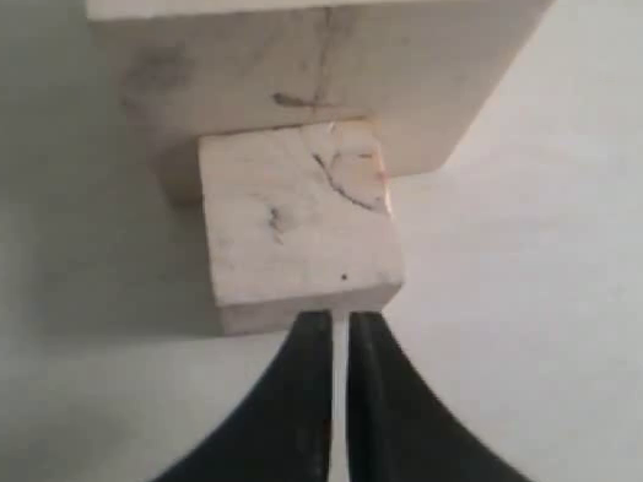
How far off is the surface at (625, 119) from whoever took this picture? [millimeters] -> 186
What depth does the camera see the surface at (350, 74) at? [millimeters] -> 118
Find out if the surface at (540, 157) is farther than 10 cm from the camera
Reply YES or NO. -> YES
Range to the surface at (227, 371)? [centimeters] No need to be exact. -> 15
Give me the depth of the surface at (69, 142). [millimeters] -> 169
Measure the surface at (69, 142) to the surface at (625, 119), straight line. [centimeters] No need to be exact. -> 17
